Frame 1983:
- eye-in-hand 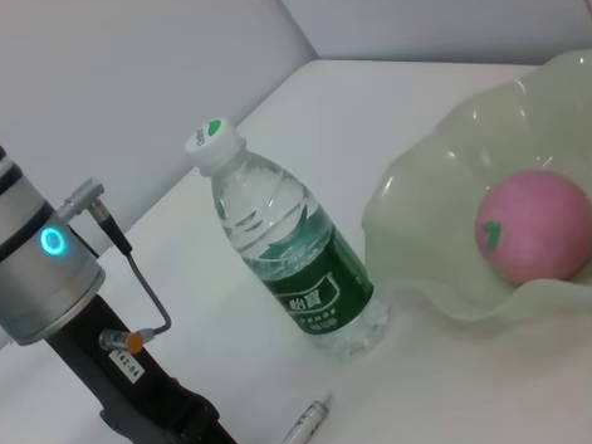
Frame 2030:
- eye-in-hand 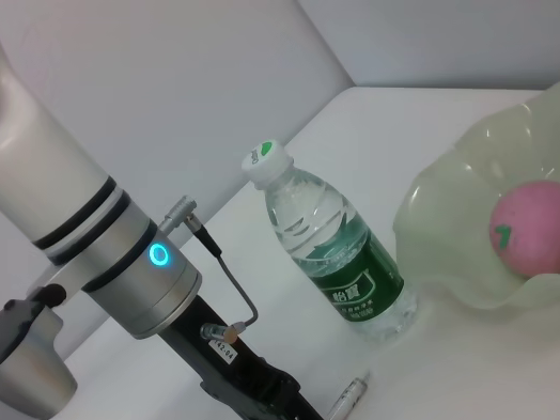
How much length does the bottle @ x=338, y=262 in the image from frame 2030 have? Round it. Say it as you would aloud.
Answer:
Eighteen centimetres
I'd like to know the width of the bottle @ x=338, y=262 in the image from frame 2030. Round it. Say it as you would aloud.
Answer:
Six centimetres
